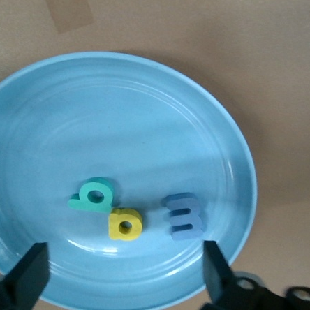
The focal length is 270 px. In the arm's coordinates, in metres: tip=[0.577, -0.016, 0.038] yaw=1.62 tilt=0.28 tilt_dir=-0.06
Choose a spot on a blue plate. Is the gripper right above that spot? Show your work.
Blue plate: at (23, 150)
Spot straight below the gripper: (131, 214)
Gap right in the picture: about -0.073 m
Gap up in the picture: about 0.049 m
Picture right, in the arm's axes = (cos(yaw), sin(yaw)) = (cos(1.62), sin(1.62)) = (-0.049, 0.999)
Picture up, in the arm's axes = (-sin(yaw), cos(yaw)) = (-0.999, -0.049)
Move = gap right * picture right + gap up * picture up = -0.073 * (-0.049, 0.999) + 0.049 * (-0.999, -0.049) = (-0.045, -0.075) m
Target = tip + move = (0.577, -0.016) + (-0.045, -0.075) = (0.532, -0.091) m
Length of the move = sqrt((-0.045)^2 + (-0.075)^2) = 0.087 m
Lined up (within 0.02 m)? 0.087 >= 0.02, so no
